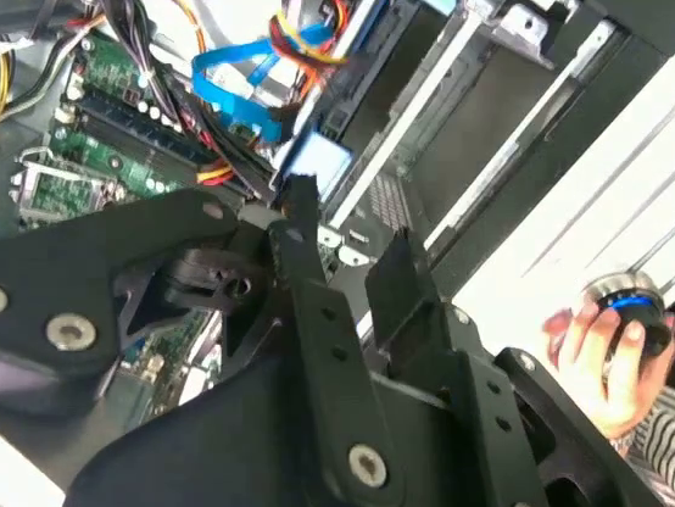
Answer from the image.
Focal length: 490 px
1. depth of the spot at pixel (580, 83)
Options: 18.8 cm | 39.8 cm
18.8 cm
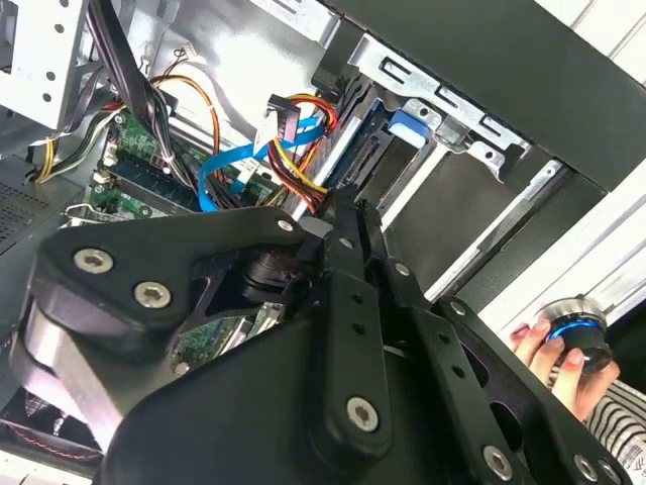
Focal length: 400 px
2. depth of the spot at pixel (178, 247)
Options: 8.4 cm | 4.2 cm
8.4 cm
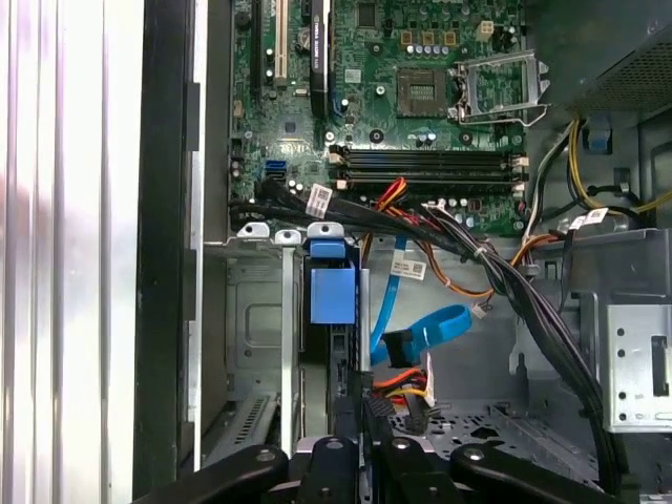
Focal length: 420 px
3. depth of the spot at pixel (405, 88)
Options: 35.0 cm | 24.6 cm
35.0 cm
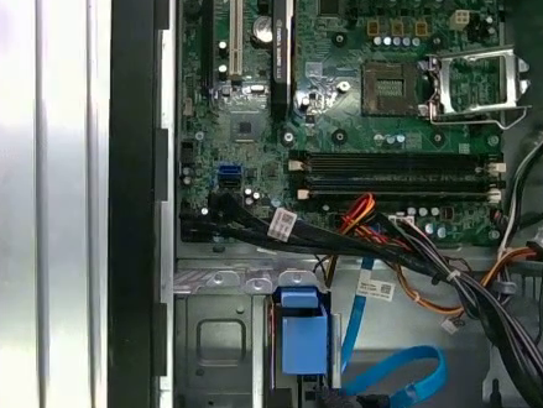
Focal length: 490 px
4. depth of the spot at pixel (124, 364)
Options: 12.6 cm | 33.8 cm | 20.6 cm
20.6 cm
